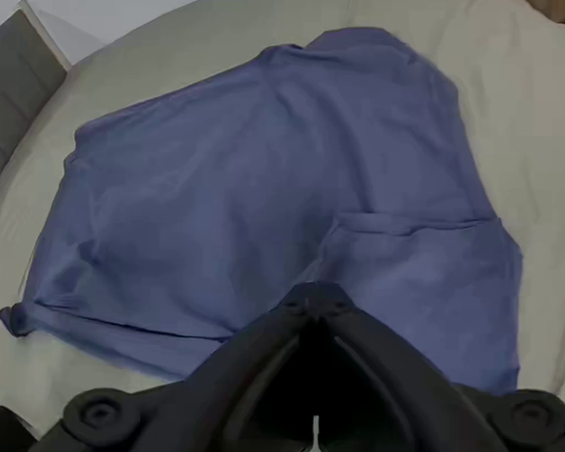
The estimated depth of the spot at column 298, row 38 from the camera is 47.4cm.
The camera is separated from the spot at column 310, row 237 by 29.0cm.
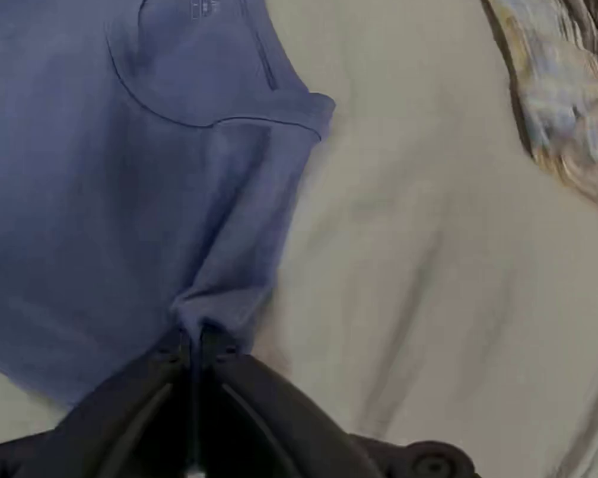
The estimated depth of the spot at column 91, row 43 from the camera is 13.5cm.
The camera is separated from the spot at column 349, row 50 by 16.7cm.
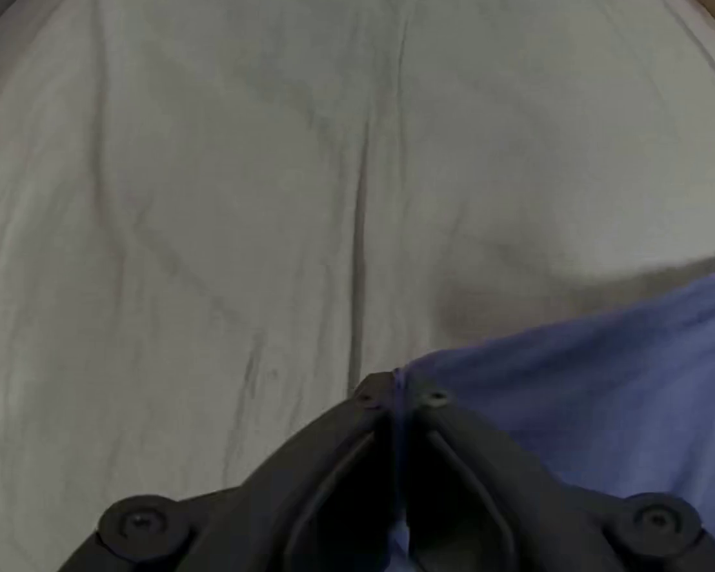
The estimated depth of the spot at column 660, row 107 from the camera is 24.2cm.
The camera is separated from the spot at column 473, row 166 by 19.8cm.
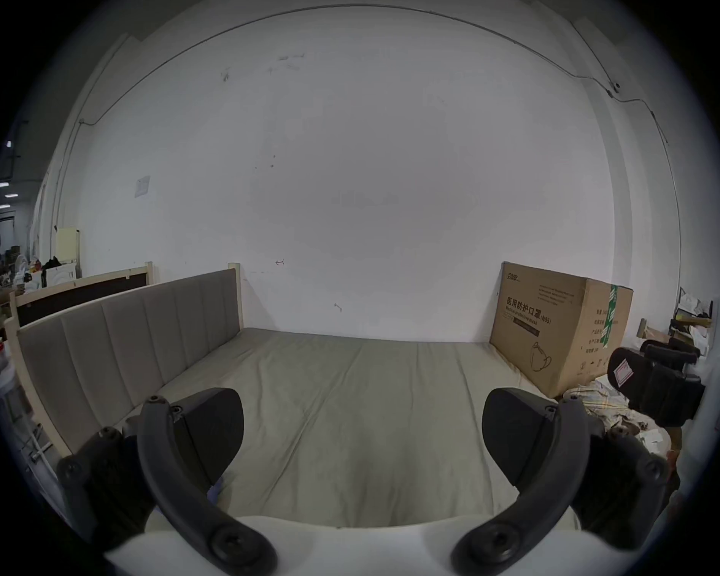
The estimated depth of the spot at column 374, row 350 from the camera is 102.2cm.
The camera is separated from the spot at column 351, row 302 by 114.5cm.
